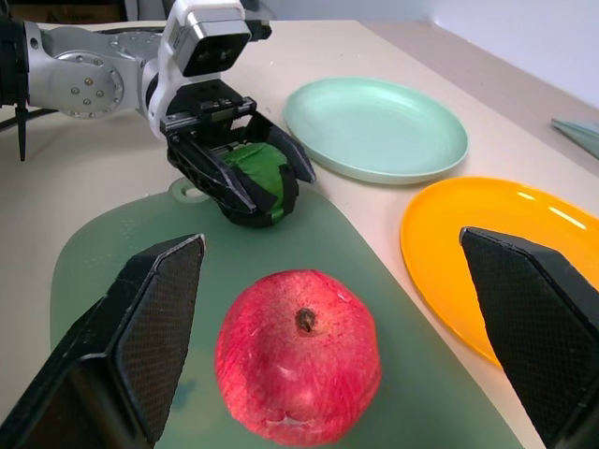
(1) I want the one farther from the camera, the spot at pixel 432,428 or the spot at pixel 523,216.
Solution: the spot at pixel 523,216
(2) Tell me if the spot at pixel 584,367 is beyond 0.03 m from the camera. Reply YES or NO.
Solution: YES
(3) Taking 0.5 m as the threshold, is the spot at pixel 282,221 beyond it from the camera? Reply YES or NO.
Solution: NO
(4) Can you estimate how far the spot at pixel 282,221 is from the spot at pixel 339,223? [metres]
Solution: around 0.046 m
(5) Please report the distance between the lens and the spot at pixel 284,247. [metres]
Solution: around 0.272 m
